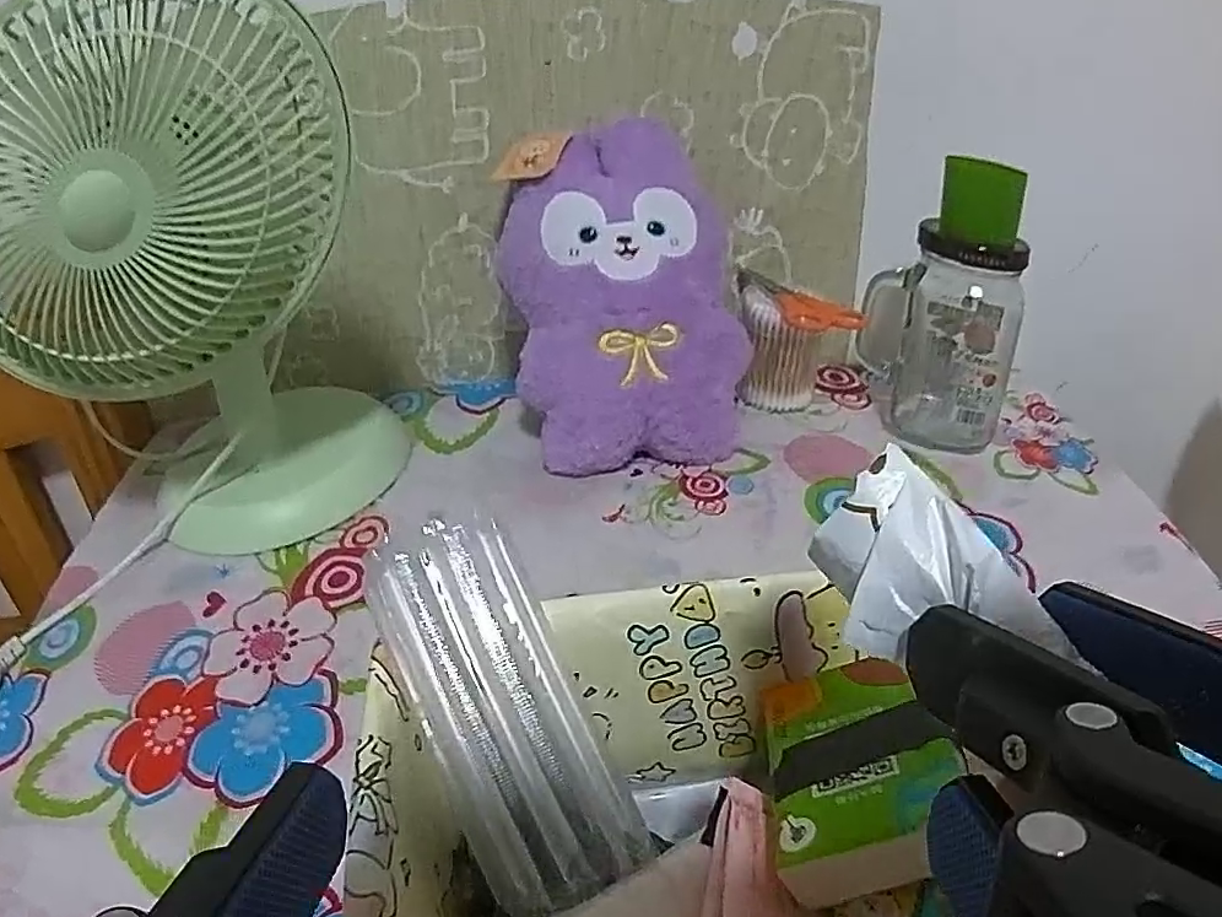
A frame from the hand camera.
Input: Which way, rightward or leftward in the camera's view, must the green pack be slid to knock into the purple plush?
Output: leftward
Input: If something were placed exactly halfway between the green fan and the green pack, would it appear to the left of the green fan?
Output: no
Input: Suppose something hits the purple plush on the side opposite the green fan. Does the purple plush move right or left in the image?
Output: left
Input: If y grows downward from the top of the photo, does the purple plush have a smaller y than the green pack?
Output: yes
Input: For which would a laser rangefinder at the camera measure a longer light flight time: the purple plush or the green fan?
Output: the purple plush
